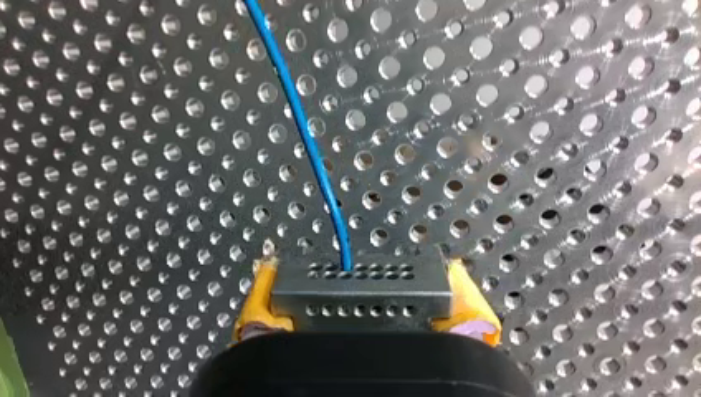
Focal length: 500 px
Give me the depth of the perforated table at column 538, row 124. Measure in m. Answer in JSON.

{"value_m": 0.216}

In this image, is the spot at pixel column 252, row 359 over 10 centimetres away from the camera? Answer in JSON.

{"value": false}

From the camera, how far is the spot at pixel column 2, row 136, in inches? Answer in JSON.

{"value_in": 11.1}

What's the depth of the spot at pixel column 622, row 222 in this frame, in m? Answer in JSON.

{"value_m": 0.221}

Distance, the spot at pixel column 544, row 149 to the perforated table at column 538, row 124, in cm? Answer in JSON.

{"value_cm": 1.1}

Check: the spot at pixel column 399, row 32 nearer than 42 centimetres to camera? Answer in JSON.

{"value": true}

